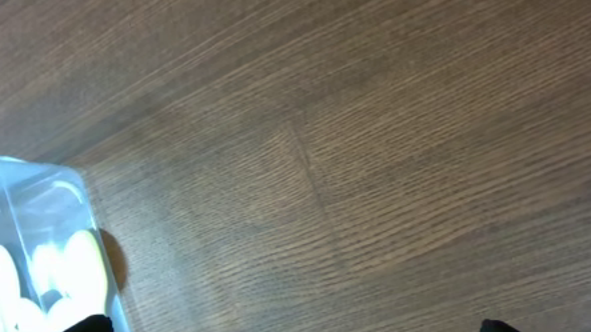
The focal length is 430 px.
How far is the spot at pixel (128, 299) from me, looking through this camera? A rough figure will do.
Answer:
29 cm.
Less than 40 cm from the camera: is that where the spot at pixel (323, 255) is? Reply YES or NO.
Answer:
YES
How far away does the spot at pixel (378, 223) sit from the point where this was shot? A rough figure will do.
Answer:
Its depth is about 25 cm.
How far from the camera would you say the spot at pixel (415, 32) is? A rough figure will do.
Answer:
That's 24 cm.
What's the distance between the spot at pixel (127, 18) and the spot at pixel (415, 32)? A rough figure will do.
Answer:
Roughly 19 cm in a straight line.
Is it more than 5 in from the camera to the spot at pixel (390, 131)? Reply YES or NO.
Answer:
YES
